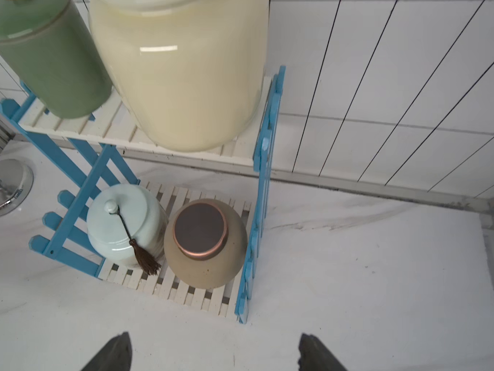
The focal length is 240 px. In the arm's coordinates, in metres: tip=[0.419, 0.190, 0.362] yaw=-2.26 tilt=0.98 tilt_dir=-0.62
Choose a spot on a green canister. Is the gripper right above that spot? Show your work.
Green canister: at (31, 24)
Going straight down, the gripper lands at: (236, 357)
Offset right in the picture ≈ -0.146 m
Offset up in the picture ≈ 0.212 m
Picture right, in the arm's axes = (cos(yaw), sin(yaw)) = (cos(-2.26), sin(-2.26)) = (-0.636, -0.772)
Picture up, in the arm's axes = (-sin(yaw), cos(yaw)) = (0.772, -0.636)
Move = offset right × picture right + offset up × picture up = -0.146 × (-0.636, -0.772) + 0.212 × (0.772, -0.636) = (0.257, -0.022) m
Goal = tip + move = (0.419, 0.190) + (0.257, -0.022) = (0.676, 0.168) m
Length of the move = √(0.257² + (-0.022)²) = 0.258 m
Lined up (within 0.02 m)? 0.258 ≥ 0.02, so no
